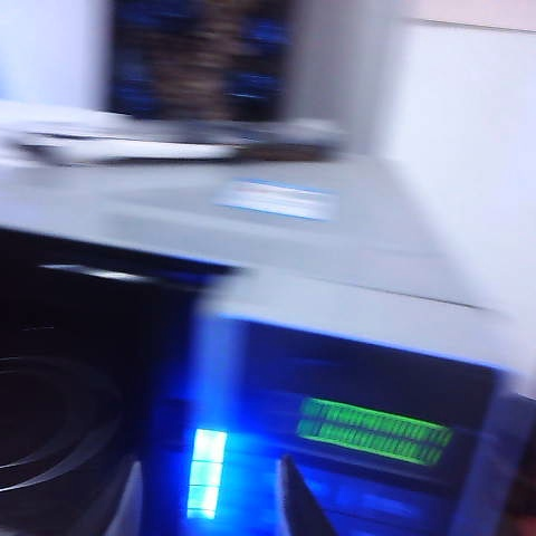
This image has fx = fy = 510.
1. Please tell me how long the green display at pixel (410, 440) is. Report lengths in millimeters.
39 mm
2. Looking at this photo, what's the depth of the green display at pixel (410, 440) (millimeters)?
139 mm
